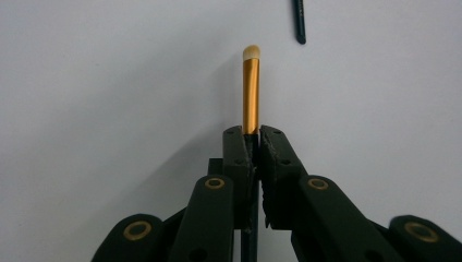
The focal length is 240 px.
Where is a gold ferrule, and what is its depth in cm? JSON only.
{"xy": [251, 62], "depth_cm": 9.1}
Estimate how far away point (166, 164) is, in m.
0.122
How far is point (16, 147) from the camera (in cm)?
11.8
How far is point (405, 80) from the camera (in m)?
0.140
